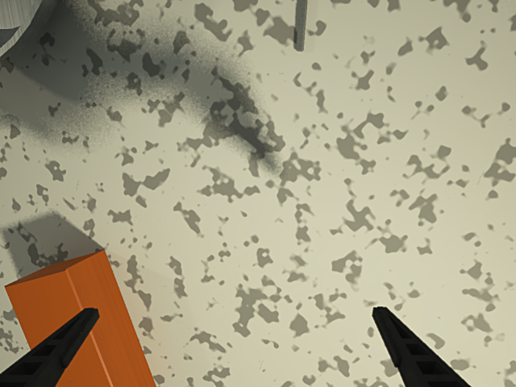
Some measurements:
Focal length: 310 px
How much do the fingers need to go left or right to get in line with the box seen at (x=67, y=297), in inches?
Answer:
3.7 in left, more or less.
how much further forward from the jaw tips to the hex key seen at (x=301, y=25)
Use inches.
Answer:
Still 3.2 in.
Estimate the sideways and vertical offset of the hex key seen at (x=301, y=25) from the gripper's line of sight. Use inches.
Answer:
Needs 1.1 in right and 4.0 in up to point at the hex key seen at (x=301, y=25).
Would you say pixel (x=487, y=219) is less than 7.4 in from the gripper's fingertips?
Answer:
Yes.
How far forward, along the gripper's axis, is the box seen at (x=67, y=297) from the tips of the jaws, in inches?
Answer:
That'd be 1.8 in.
